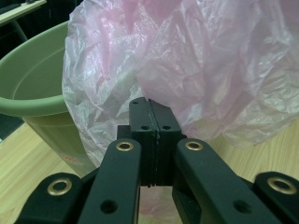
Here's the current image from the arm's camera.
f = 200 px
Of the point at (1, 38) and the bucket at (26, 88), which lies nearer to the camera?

the bucket at (26, 88)

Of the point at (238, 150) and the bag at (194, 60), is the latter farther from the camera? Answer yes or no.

no

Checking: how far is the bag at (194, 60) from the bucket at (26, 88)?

0.219 m

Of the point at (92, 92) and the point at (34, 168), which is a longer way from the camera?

the point at (34, 168)

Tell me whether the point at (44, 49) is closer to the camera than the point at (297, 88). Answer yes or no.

no

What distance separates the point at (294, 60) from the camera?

0.108 m

